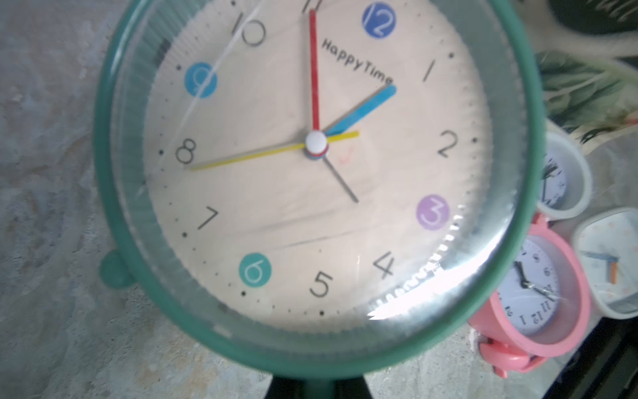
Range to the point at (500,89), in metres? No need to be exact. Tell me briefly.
Measured from the camera, the point at (500,89) is 0.08 m away.
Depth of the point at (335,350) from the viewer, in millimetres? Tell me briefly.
In camera coordinates, the point at (335,350) has a depth of 67 mm.
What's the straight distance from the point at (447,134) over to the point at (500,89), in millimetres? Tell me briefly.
Between the point at (447,134) and the point at (500,89), the distance is 22 mm.
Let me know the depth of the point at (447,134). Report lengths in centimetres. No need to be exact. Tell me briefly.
The point at (447,134) has a depth from the camera of 8 cm.
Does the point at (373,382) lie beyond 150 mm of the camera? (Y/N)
Y.
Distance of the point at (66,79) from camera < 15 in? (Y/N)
Y.
